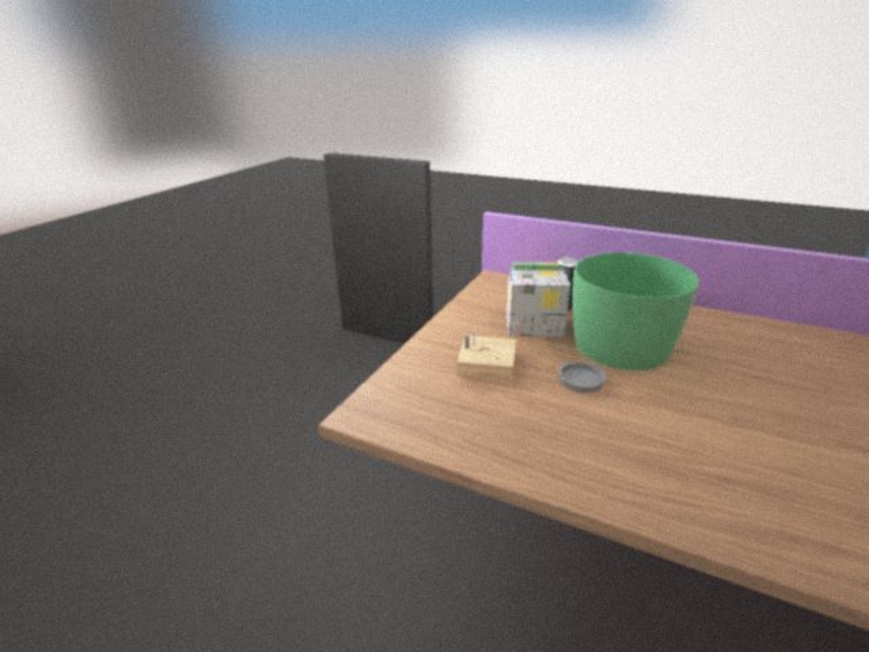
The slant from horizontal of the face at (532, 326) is 90 degrees.
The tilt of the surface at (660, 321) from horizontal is 86 degrees.
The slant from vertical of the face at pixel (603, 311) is 4 degrees.
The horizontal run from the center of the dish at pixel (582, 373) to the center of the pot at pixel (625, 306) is 191 millimetres.
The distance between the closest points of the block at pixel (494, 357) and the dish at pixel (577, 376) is 96 millimetres.
